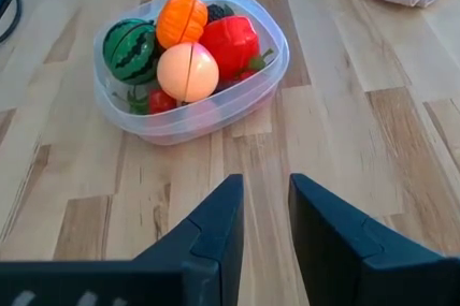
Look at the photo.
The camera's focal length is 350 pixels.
- If this photo were flipped upside down, would the produce appear above the tupperware?
- no
- If the photo were flipped upside down, which of the tupperware or the produce would end up nearer the bottom edge?
- the produce
